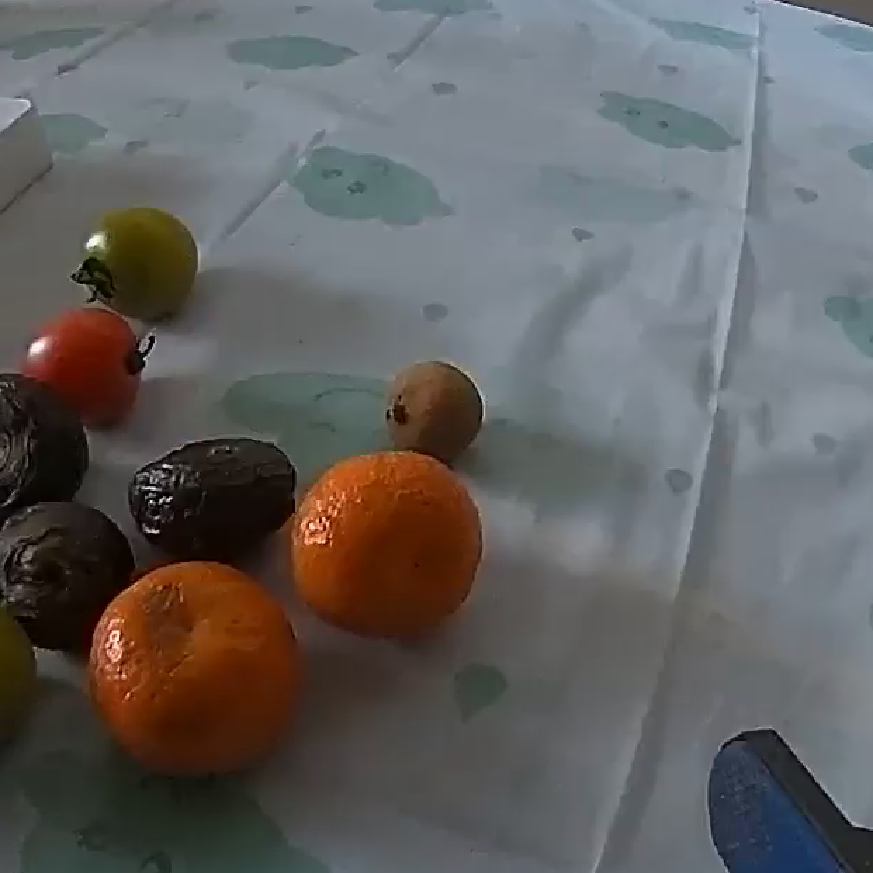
[request] Tap the orange fruit at (x=193, y=660) on its right side, camera view. Does the orange fruit at (x=193, y=660) end up farther or closer, relative to the dark brown fruit at (x=20, y=443)?
[reply] closer
[request] Would sliding the orange fruit at (x=193, y=660) leftward in the image start closing the horizontal gap to the dark brown fruit at (x=20, y=443)?
[reply] yes
[request] Assuming x increases rightward, does the green tomato at (x=138, y=266) have a smaller x-coordinate than the image's centre pixel?
[reply] yes
[request] Would a line sliding down from the top of the photo reach the orange fruit at (x=193, y=660) before the dark brown fruit at (x=20, y=443)?
[reply] no
